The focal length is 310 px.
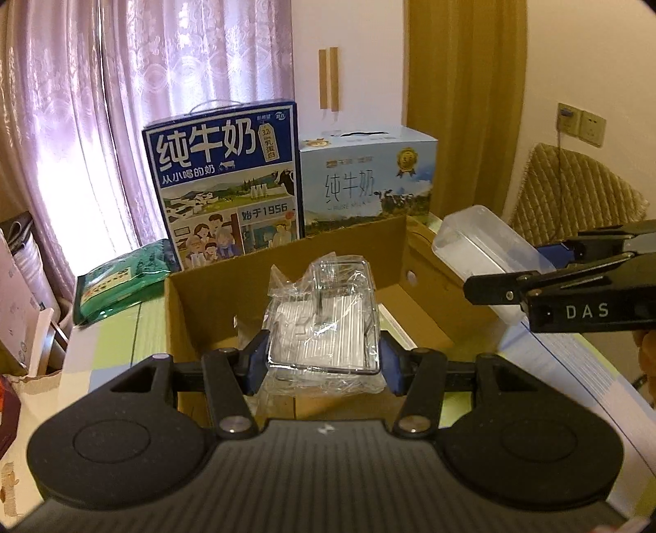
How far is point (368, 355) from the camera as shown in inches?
5.27

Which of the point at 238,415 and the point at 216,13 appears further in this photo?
the point at 216,13

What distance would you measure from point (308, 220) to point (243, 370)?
0.433 meters

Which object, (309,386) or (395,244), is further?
(395,244)

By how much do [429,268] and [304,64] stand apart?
103.6 centimetres

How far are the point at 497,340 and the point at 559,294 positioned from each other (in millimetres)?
223

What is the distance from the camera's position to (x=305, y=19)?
2.952ft

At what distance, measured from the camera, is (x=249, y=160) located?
0.423m

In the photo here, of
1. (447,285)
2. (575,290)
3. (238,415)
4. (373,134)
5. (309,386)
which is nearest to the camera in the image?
(238,415)

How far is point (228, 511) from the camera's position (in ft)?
0.116

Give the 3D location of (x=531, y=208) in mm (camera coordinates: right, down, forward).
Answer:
(642, -170, 789)

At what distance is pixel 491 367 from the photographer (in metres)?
0.081

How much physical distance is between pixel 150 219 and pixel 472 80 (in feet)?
4.542

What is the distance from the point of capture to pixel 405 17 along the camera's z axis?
1.615ft

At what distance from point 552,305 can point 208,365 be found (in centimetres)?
13.5

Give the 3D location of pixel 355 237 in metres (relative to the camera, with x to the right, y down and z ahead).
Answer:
(0.038, -0.033, 0.402)

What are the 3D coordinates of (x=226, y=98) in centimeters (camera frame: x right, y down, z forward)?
(-43.2, -71.3, 114.0)

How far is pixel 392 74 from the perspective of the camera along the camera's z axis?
0.615 metres

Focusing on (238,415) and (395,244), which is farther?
(395,244)

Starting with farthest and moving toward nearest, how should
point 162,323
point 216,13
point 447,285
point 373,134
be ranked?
point 216,13 → point 373,134 → point 162,323 → point 447,285

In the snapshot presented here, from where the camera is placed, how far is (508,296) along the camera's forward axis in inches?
5.74

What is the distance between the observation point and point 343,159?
1.570 feet

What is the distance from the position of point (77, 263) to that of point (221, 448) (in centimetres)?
163.7
